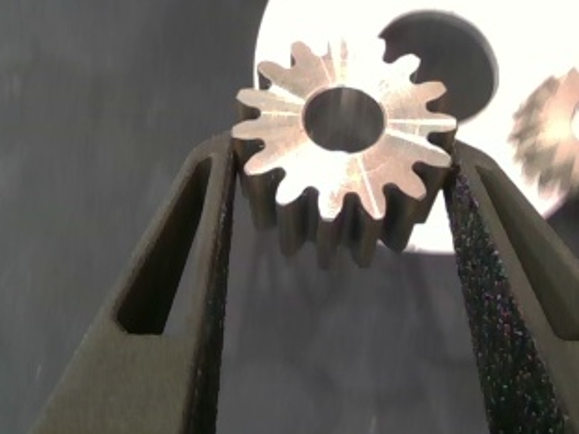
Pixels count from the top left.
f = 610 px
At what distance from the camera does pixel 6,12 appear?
Approximately 23.4 centimetres
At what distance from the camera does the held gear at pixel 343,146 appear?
Approximately 11.6 centimetres
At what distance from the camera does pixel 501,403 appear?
Approximately 9.0 centimetres
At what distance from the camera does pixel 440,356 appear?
Approximately 22.6 centimetres
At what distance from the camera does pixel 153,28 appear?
Approximately 23.4 centimetres
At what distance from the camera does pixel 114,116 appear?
Approximately 23.0 centimetres
